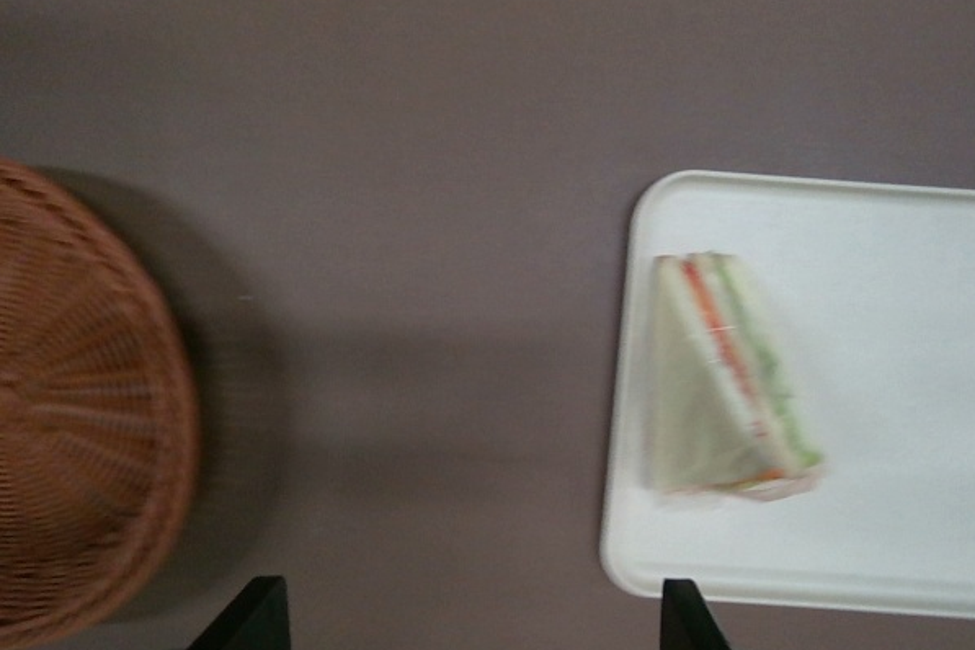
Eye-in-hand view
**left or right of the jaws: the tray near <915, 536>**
The tray near <915, 536>? right.

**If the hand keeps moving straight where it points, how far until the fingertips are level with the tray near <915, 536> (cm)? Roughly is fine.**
About 23 centimetres.

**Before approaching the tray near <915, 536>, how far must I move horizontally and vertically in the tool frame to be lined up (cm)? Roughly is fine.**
Move 27 centimetres to the right and 9 centimetres down.

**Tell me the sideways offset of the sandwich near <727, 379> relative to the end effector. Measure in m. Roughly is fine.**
Best guess: 0.12 metres to the right.

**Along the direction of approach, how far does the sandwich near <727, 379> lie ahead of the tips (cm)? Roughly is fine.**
Around 17 centimetres forward.

